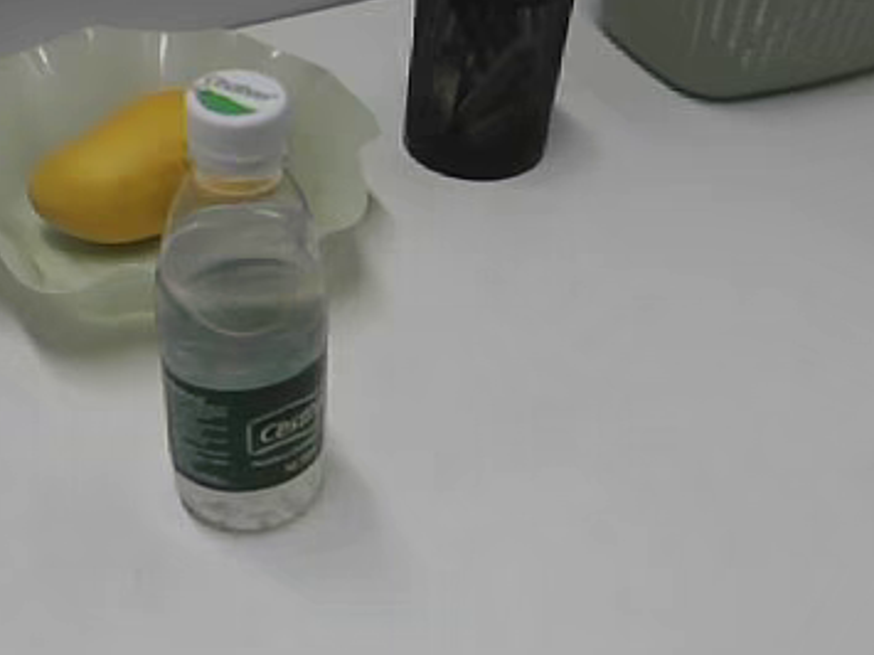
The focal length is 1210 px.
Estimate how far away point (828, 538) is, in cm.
45.7
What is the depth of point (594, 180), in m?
0.624
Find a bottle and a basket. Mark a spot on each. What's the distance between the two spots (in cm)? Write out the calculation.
Bottle: pixel (242, 284), depth ≈ 37.2 cm
Basket: pixel (734, 18), depth ≈ 62.2 cm
Difference in the image plane ≈ 29.5 cm
Depth difference = 62.2 - 37.2 = 25.0 cm
Distance = √(difference in the image plane² + depth difference²) = √(29.5² + 25.0²) = 38.7 cm
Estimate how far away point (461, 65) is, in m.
0.587
